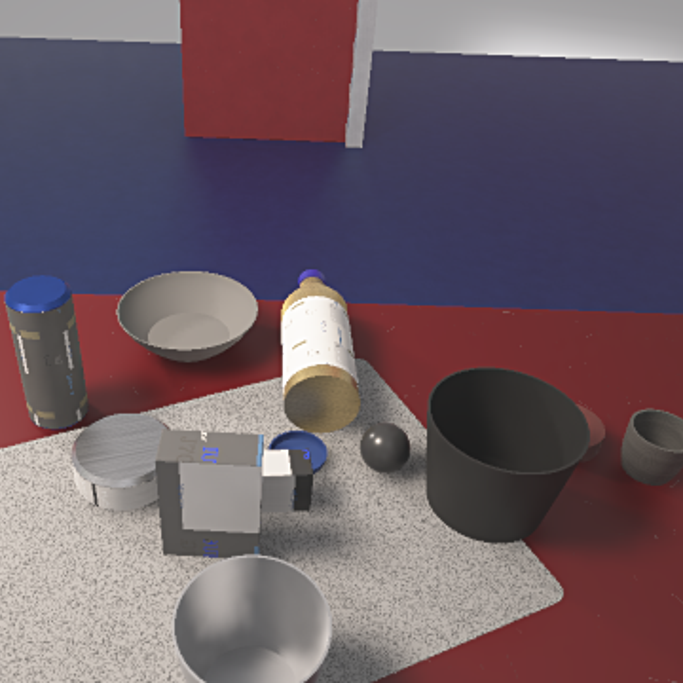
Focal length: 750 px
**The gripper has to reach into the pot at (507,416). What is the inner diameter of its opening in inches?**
5

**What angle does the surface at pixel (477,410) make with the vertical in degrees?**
8

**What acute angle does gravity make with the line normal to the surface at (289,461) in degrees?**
0

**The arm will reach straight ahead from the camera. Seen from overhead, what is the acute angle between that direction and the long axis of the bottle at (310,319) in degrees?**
8

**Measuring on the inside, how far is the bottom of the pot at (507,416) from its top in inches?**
3

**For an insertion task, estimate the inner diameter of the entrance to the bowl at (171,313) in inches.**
5

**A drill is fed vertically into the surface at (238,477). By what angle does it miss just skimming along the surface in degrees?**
0

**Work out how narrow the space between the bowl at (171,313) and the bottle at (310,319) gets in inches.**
1

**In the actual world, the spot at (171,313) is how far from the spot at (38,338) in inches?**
9

